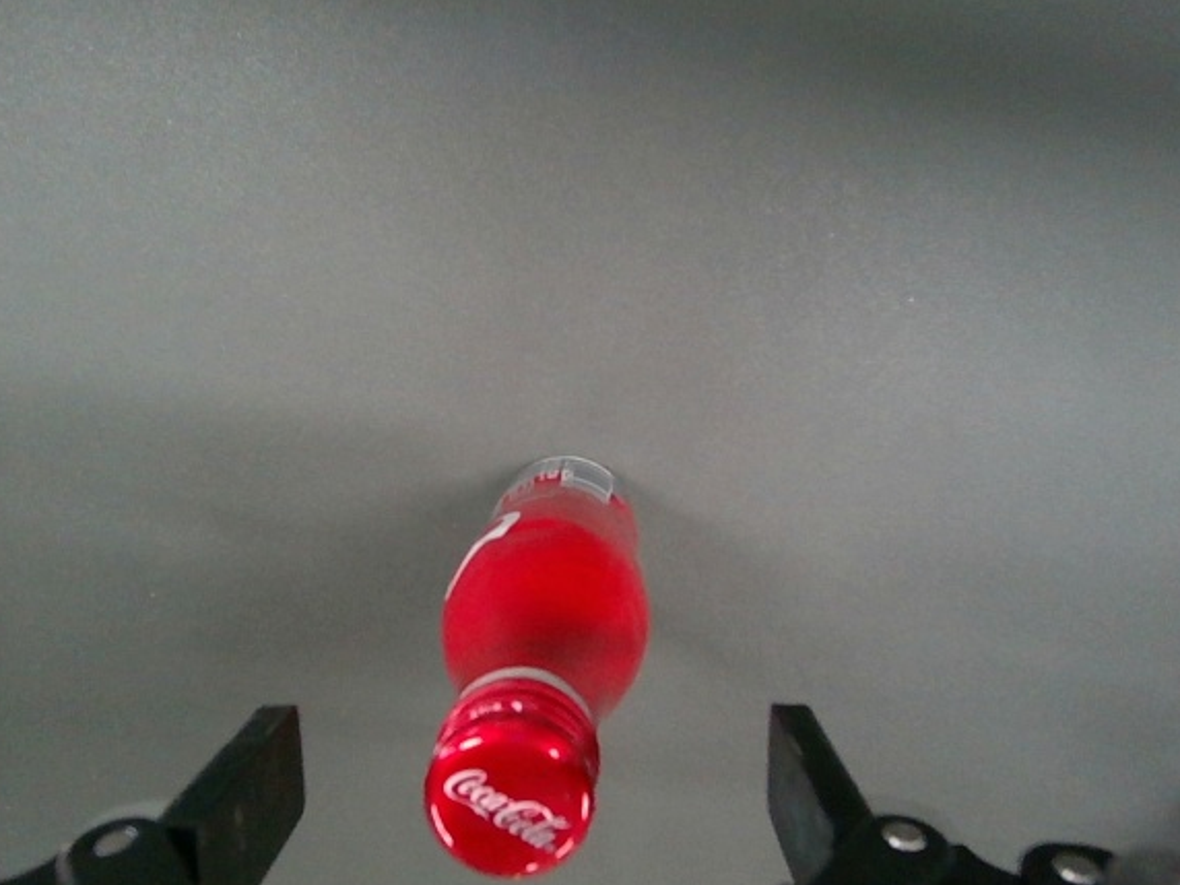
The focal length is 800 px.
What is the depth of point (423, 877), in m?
0.320
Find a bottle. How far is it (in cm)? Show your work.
Position in the image: (547, 611)
Opposite edges: (447, 657), (633, 676)
Apparent size = sqrt((633 - 447)^2 + (676 - 657)^2) = 187 px
Actual size: about 4.3 cm
Distance = focal length * actual size / apparent size = 800 * 4.3 / 187 = 18.4 cm
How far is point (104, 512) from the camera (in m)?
0.300
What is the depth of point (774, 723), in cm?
13.2
